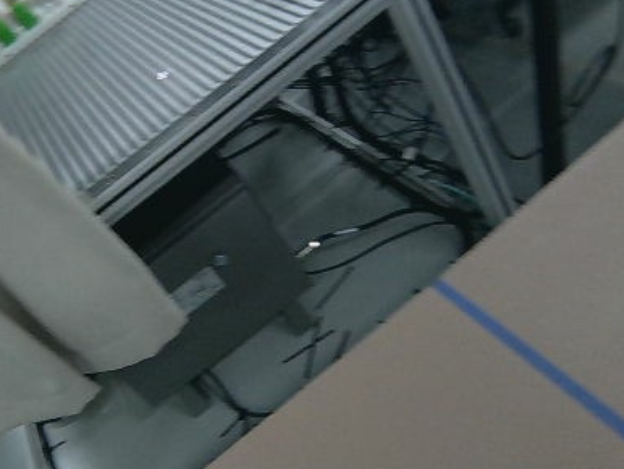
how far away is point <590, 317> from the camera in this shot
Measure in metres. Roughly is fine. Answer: Point <590, 317> sits about 0.50 metres away.
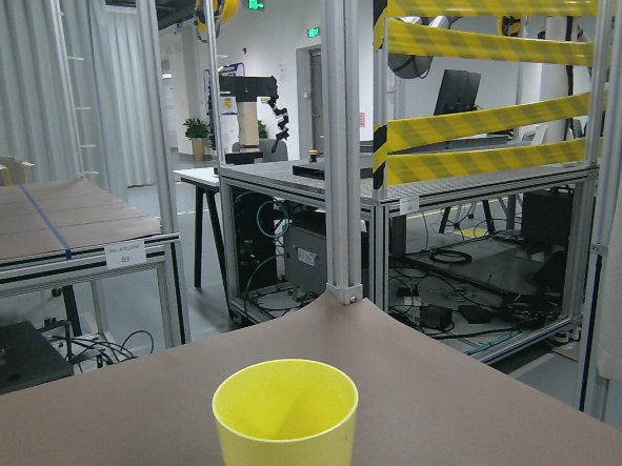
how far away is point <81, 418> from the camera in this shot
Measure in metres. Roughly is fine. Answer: Point <81, 418> sits about 0.40 metres away.
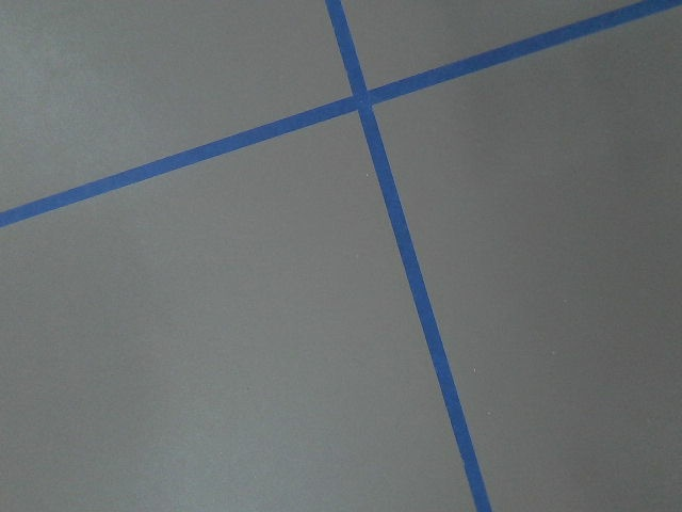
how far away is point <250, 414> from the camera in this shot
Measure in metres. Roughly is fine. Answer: Point <250, 414> sits about 0.35 metres away.
